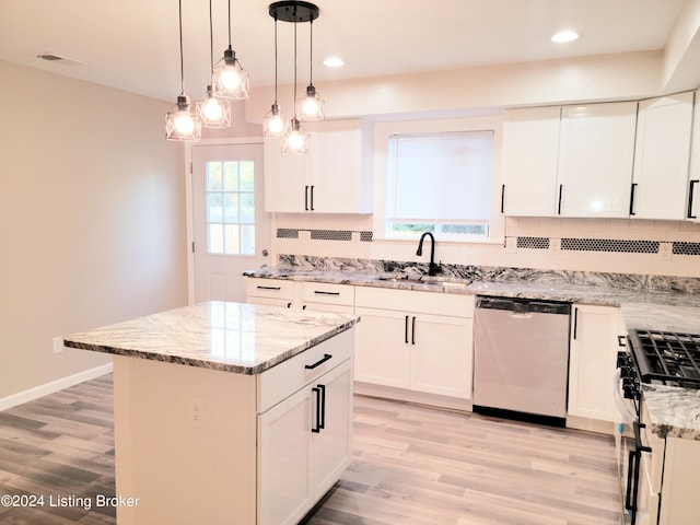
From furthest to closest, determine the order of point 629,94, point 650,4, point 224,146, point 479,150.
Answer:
point 224,146
point 479,150
point 629,94
point 650,4

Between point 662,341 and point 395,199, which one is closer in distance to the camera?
point 662,341

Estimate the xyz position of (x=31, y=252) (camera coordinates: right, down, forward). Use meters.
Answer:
(-2.42, -0.08, 3.97)

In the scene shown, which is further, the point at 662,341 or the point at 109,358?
the point at 109,358

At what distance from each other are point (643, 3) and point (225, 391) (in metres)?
2.68

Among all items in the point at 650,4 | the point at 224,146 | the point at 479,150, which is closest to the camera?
the point at 650,4

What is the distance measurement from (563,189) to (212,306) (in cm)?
255

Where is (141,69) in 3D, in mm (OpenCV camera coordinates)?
(-1570, -1455, 3943)

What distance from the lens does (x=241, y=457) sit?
201 cm

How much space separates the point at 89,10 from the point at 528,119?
2.89m

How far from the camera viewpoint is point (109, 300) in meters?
4.63

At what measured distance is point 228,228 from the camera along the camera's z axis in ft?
17.4

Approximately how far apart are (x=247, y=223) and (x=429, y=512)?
339 cm

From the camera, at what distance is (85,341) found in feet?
7.03

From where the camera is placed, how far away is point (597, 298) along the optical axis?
135 inches

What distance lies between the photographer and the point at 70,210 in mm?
4238

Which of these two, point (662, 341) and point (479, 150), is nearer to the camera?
point (662, 341)

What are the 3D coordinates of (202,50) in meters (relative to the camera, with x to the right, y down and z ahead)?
(-0.98, -1.41, 3.49)

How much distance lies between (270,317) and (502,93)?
2.37 metres

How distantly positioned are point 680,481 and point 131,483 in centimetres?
203

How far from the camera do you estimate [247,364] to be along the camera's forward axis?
1.90m

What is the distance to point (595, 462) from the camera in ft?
10.3

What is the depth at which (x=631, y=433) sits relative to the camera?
6.76 ft
